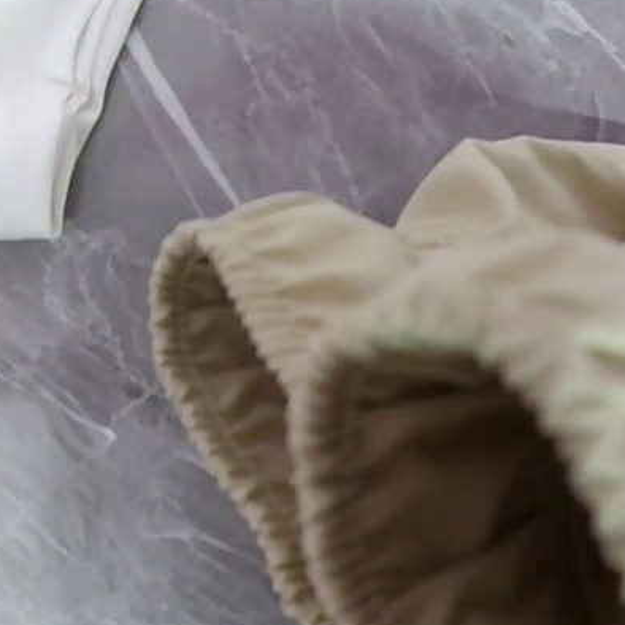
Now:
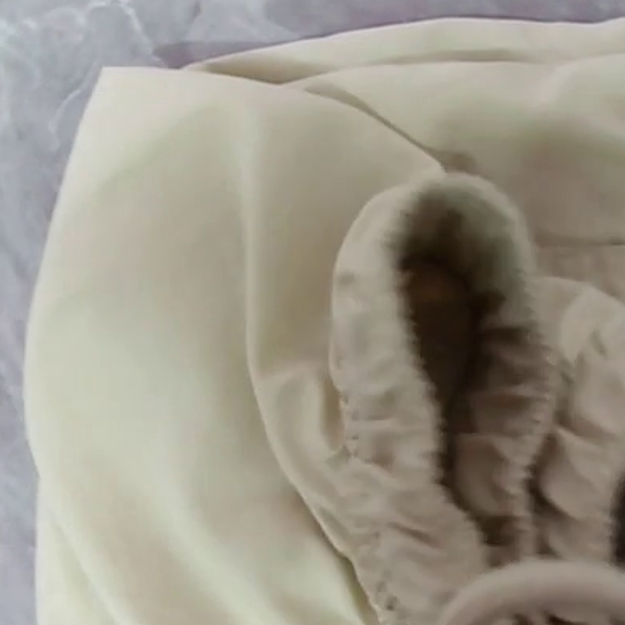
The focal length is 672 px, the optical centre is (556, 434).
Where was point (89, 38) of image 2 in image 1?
[573, 75]
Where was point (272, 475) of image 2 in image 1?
out of view
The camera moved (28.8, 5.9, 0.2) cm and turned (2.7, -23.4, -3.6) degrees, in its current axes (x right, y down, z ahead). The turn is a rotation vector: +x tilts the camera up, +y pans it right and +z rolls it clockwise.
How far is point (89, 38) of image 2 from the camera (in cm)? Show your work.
Match in image 1: (573, 75)
Lens distortion: too large to triangulate
Depth by eye ≈ 18.2 cm
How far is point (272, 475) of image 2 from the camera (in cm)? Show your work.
Match in image 1: out of view, so can't triangulate
Depth by eye ≈ 16.5 cm
